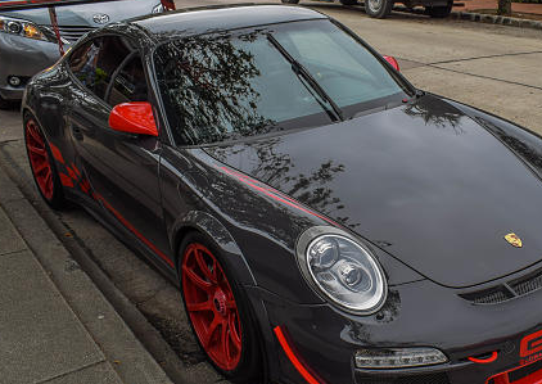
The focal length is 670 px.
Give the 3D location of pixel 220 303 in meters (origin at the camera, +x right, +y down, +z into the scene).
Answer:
(-0.22, 0.49, 2.94)

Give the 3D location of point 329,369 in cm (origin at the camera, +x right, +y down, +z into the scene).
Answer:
(21, 63, 237)

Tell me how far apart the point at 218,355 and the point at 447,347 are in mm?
1174

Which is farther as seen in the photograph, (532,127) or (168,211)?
(532,127)

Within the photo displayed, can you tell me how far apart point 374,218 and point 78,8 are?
581 centimetres

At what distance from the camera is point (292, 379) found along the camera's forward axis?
2.52 meters

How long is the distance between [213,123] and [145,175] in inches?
17.4

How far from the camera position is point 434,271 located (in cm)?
245

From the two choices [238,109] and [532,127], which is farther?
[532,127]

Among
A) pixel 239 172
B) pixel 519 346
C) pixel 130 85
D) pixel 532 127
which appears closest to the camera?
pixel 519 346

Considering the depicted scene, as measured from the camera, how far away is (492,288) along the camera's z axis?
7.88 ft

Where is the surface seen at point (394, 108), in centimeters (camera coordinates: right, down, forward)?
(68, -46, 367)

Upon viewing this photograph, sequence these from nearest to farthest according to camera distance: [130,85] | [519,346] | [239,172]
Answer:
[519,346]
[239,172]
[130,85]

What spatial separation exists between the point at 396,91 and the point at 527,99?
4425 millimetres

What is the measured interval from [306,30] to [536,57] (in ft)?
25.6

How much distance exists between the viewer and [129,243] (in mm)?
3882

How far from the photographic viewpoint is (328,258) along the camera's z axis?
2.49 m

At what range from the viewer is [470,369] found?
2300 mm

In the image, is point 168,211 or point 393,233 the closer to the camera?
point 393,233

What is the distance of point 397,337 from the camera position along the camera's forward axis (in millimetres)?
2292

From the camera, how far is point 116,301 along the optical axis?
12.8 ft

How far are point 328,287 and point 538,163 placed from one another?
1.40m

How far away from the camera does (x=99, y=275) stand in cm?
423
